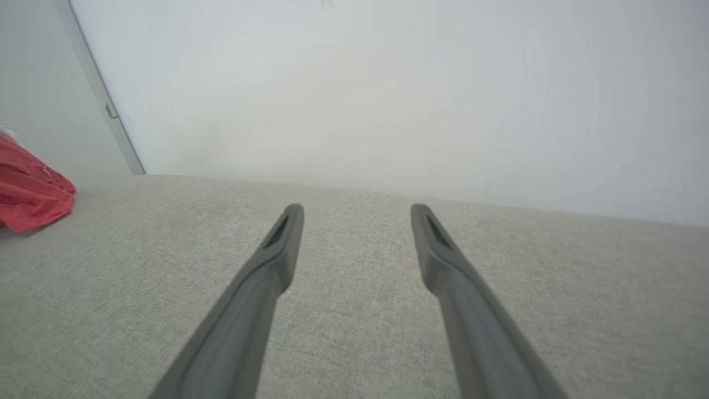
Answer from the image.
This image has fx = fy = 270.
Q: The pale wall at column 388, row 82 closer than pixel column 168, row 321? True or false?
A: false
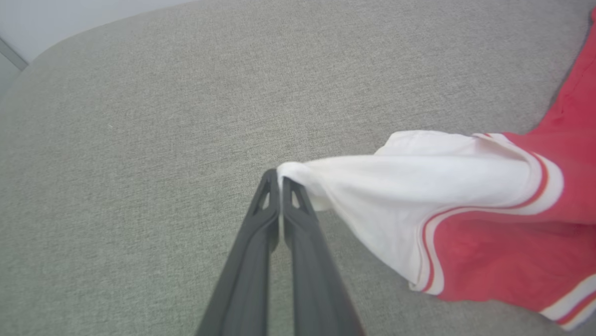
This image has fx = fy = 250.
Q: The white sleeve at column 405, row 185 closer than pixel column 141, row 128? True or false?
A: true
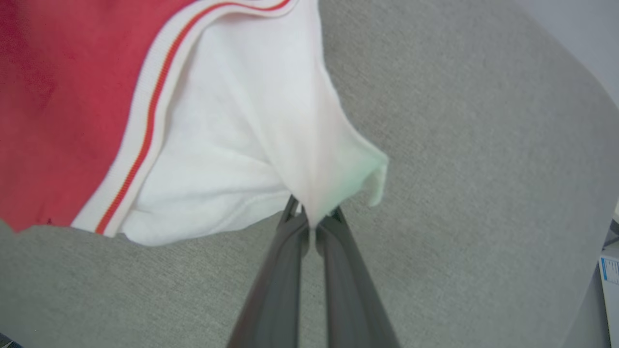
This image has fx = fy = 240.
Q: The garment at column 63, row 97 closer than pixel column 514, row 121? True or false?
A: true
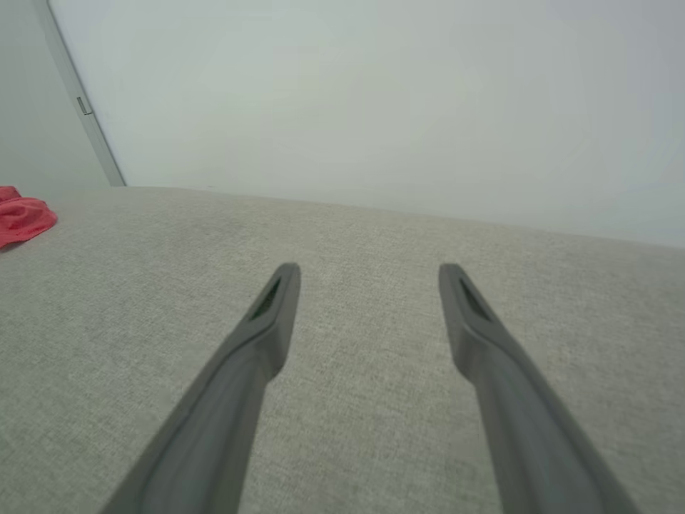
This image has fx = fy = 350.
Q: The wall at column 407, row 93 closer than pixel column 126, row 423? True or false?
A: false
